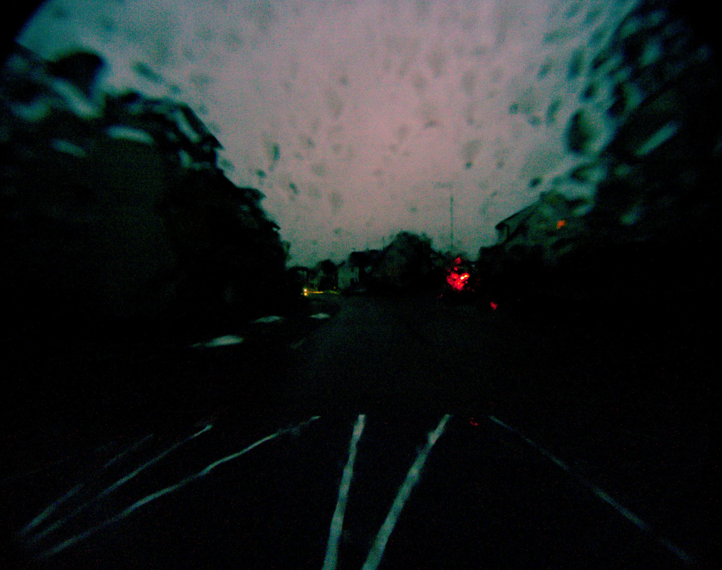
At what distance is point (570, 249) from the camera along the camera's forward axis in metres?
14.6

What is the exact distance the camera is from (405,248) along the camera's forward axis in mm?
36903

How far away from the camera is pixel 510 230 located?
86.1 feet

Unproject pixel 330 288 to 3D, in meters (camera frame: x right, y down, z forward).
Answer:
(-8.72, 0.19, 69.50)

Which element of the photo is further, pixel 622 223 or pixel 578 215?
pixel 578 215

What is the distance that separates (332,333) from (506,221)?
24.8 m

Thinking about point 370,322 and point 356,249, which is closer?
point 370,322

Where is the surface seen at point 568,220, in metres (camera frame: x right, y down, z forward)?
(18.56, -6.06, 22.84)

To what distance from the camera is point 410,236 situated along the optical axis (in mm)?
36586

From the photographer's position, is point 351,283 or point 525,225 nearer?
point 525,225

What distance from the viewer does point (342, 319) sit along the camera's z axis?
42.5 ft

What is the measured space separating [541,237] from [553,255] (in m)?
1.97

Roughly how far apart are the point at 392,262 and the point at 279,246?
1659 centimetres

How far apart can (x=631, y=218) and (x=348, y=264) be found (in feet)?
156

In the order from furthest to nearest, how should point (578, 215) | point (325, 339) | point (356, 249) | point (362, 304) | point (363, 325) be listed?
point (356, 249) → point (578, 215) → point (362, 304) → point (363, 325) → point (325, 339)

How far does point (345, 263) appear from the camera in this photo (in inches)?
2193

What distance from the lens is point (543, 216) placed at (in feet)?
76.4

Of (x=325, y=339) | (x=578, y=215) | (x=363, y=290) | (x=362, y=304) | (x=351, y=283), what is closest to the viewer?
(x=325, y=339)

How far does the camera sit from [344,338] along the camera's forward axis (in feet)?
27.1

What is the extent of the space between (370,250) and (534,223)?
3589 cm

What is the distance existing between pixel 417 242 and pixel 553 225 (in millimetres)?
16418

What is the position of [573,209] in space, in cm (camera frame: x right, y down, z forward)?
(1867, -690, 2246)

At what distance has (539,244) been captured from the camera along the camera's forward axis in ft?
77.3
